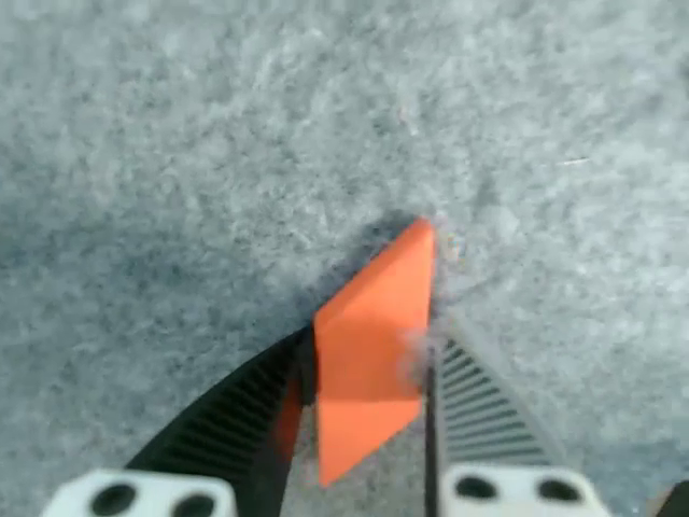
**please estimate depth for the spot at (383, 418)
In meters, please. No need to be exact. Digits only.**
0.13

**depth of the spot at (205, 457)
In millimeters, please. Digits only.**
85

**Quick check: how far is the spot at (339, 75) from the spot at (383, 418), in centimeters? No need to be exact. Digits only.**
9

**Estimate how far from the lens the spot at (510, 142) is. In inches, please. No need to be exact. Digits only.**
4

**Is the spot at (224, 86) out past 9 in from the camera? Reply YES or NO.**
NO.

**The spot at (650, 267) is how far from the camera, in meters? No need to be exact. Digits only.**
0.12

